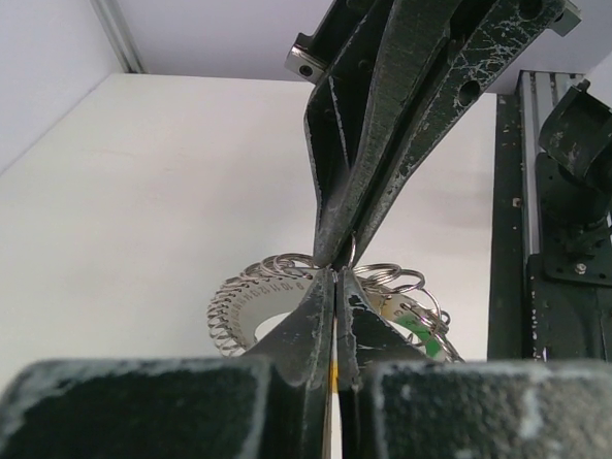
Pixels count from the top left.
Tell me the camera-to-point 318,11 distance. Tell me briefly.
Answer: Looks like 28.3 inches.
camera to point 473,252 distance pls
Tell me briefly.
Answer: Point 473,252 sits about 18.7 inches away.
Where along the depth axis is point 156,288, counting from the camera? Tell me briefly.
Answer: It's 20.0 inches away.
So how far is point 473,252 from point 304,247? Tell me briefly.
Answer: About 7.4 inches apart.
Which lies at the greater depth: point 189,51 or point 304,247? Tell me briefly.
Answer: My answer is point 189,51.
